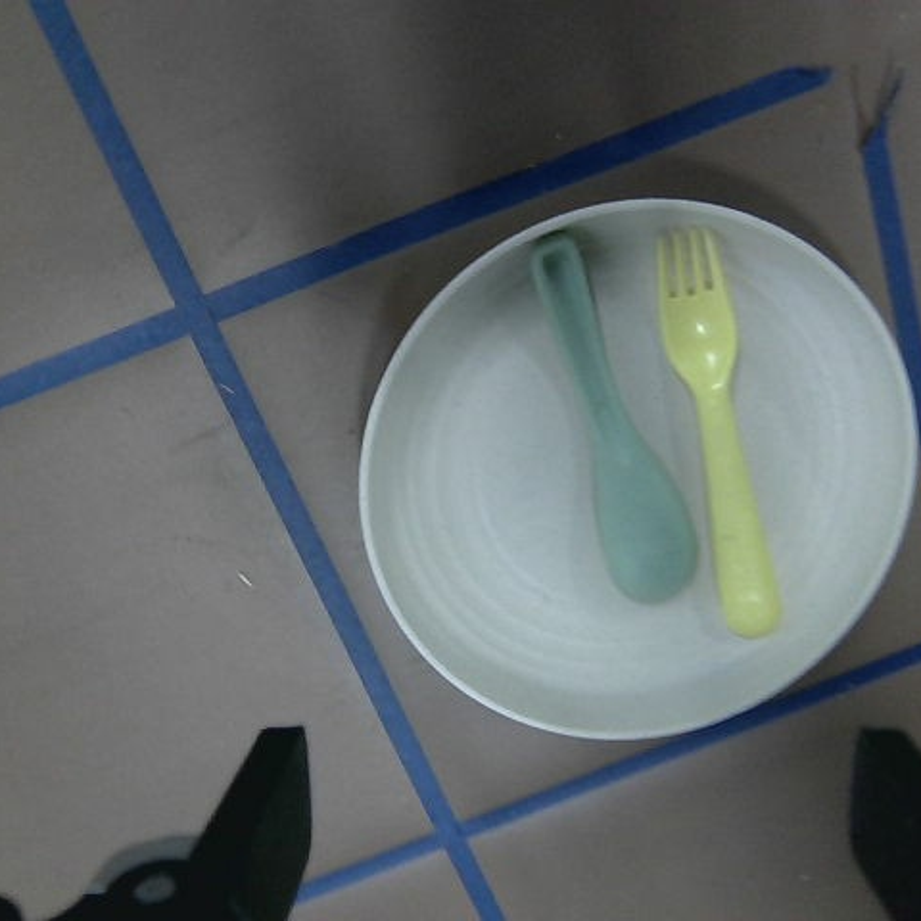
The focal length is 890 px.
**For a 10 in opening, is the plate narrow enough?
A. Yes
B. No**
A

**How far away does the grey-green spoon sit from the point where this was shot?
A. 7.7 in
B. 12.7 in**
B

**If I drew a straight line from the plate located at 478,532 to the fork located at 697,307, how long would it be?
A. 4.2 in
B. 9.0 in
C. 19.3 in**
A

